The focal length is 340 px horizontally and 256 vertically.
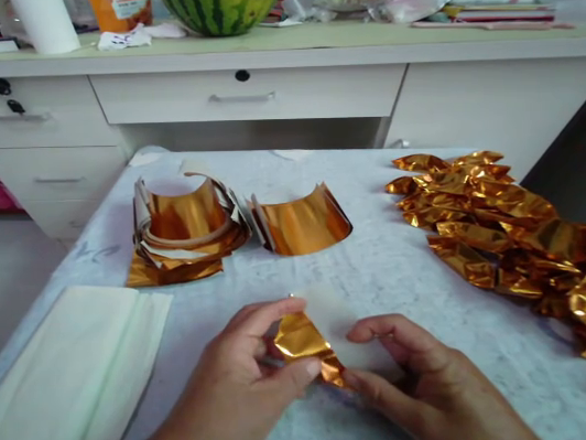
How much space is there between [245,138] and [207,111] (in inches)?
19.77

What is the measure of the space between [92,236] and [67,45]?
0.395 metres

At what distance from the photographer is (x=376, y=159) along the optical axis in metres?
0.583

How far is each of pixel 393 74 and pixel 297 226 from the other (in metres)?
0.353

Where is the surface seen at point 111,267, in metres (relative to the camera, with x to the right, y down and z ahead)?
(-0.212, 0.073, 0.388)

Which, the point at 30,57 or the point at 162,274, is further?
the point at 30,57

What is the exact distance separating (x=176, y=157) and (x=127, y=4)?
0.426 metres

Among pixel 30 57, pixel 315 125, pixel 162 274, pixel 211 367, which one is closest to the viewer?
pixel 211 367

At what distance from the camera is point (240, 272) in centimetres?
39.4

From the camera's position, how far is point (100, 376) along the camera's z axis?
11.53 inches

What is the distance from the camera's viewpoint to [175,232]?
1.191 feet

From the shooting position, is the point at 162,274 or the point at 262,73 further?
the point at 262,73

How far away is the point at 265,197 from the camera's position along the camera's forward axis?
498mm

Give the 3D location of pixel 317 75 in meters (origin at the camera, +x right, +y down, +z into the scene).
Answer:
(0.040, -0.298, 0.503)

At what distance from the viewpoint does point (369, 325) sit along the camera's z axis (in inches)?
11.13

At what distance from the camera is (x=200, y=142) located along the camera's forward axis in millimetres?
1027

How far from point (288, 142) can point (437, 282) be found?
805 mm

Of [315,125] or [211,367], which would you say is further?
[315,125]

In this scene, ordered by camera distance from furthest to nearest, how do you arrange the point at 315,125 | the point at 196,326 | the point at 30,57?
the point at 315,125 → the point at 30,57 → the point at 196,326

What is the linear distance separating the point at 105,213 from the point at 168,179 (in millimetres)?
118

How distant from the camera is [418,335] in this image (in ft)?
0.885

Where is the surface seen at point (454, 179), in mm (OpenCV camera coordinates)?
(205, -74, 479)

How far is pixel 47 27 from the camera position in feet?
1.305
